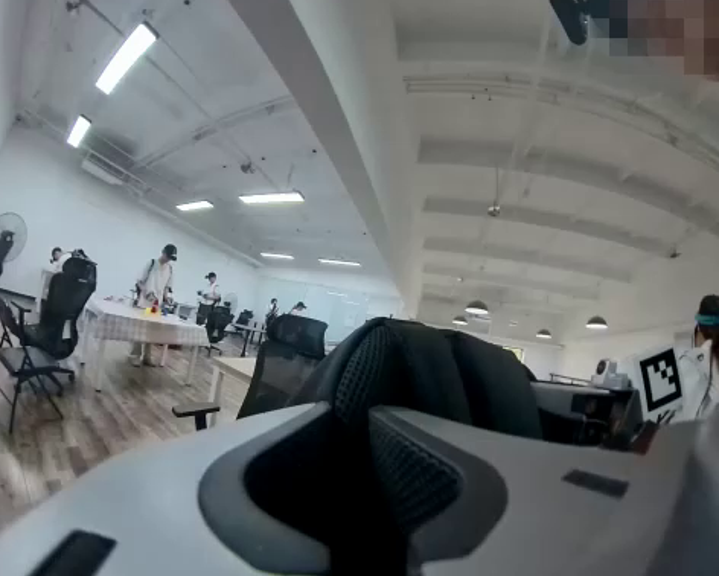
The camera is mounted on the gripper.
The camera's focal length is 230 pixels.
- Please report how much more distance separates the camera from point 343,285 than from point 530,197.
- 2.98 m
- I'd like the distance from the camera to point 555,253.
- 4.61 m
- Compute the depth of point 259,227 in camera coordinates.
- 6.45 m
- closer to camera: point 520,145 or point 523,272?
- point 520,145
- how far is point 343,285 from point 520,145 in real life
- 4.93 m
